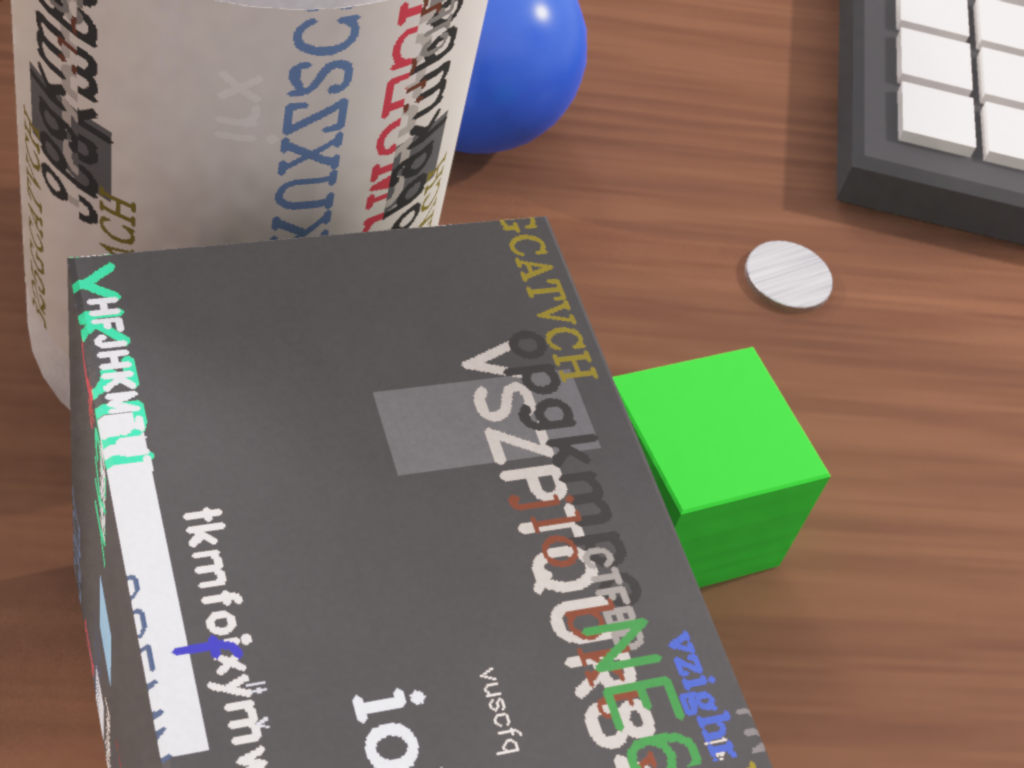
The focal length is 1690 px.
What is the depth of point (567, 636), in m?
0.197
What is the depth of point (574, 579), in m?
0.202
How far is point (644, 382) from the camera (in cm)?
28.5
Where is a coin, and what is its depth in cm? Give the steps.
Position in the image: (788, 276)
Endpoints: (749, 257), (828, 296)
Size in the image = √((828 − 749)² + (296 − 257)²) = 88 px
Real size ≈ 1.8 cm
Depth = focal length × real size / size in the image = 1690 × 1.8 / 88 = 34.6 cm
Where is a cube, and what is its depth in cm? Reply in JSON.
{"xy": [725, 460], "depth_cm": 27.8}
